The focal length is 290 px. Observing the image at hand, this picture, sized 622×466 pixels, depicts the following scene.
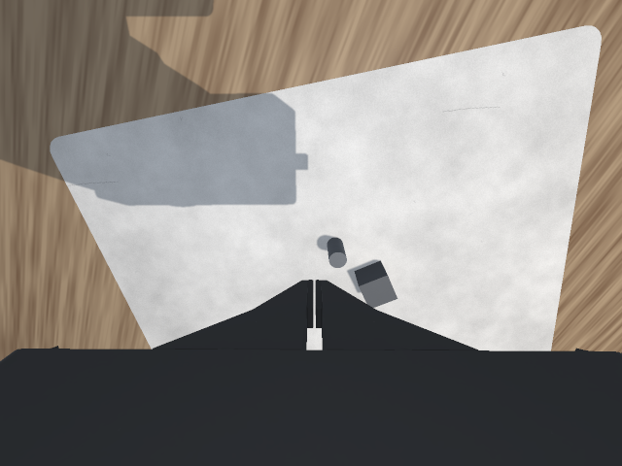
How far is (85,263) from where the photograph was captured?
26.1 centimetres

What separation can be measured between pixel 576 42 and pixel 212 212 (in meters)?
0.288

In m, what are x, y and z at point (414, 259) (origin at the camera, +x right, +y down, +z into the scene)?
(0.092, 0.024, 0.260)

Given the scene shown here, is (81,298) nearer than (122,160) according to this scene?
No

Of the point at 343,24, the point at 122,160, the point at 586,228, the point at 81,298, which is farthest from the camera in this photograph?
the point at 81,298

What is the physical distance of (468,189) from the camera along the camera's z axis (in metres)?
0.236

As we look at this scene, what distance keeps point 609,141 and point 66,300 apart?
1.577 feet

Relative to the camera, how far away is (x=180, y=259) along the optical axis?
260mm

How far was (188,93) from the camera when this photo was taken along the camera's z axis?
0.686 feet

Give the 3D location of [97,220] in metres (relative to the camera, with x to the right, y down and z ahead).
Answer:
(-0.179, -0.010, 0.245)

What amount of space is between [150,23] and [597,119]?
1.062 ft

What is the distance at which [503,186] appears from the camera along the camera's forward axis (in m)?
0.235

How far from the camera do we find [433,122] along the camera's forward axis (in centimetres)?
21.6

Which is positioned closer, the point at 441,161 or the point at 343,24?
the point at 343,24

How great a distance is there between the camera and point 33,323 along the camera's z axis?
0.941 ft

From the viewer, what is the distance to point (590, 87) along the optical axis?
0.682 feet

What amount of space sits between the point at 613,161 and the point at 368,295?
8.56 inches
